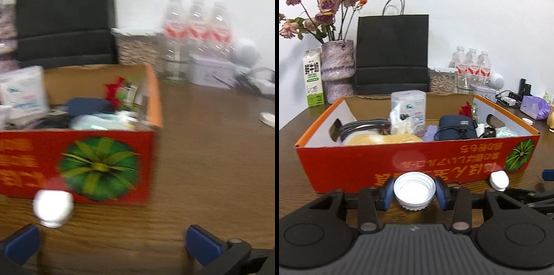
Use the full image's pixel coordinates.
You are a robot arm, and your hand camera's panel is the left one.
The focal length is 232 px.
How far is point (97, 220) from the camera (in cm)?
18.2
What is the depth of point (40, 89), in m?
0.30
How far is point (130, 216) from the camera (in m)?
0.18
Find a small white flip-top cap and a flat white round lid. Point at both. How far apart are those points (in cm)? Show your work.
Small white flip-top cap: pixel (53, 207), depth: about 17.6 cm
Flat white round lid: pixel (271, 120), depth: about 31.8 cm
Offset in the image plane: about 33.4 cm
Depth offset = 31.8 - 17.6 = 14.2 cm
Total distance = sqrt(offset in the image plane^2 + depth offset^2) = sqrt(33.4^2 + 14.2^2) = 36.3 cm
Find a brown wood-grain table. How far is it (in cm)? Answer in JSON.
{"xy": [223, 171], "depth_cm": 22.7}
